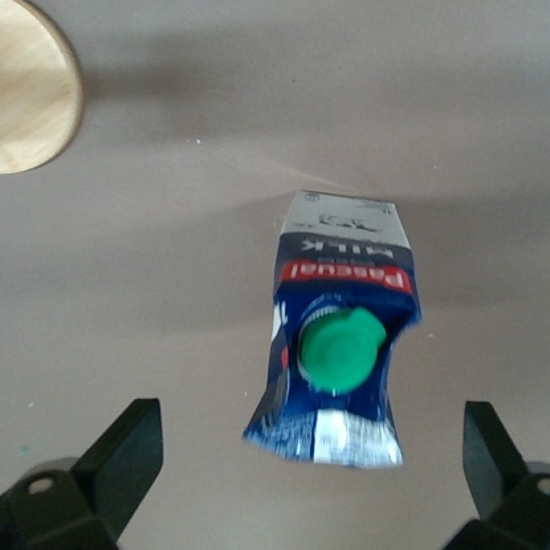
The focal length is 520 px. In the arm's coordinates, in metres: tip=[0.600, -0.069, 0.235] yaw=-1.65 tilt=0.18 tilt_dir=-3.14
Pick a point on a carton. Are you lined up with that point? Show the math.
Carton: at (338, 335)
Going straight down, the gripper lands at: (316, 368)
Offset right in the picture ≈ 0.009 m
Offset up in the picture ≈ 0.013 m
Picture right, in the arm's axes = (cos(yaw), sin(yaw)) = (cos(-1.65), sin(-1.65)) = (-0.079, -0.997)
Picture up, in the arm's axes = (-sin(yaw), cos(yaw)) = (0.997, -0.079)
Move = offset right × picture right + offset up × picture up = 0.009 × (-0.079, -0.997) + 0.013 × (0.997, -0.079) = (0.012, -0.010) m
New position = tip + move = (0.600, -0.069) + (0.012, -0.010) = (0.612, -0.079) m
Distance to move = √(0.012² + (-0.010)²) = 0.016 m
Lined up (within 0.02 m)? 0.016 < 0.02, so yes
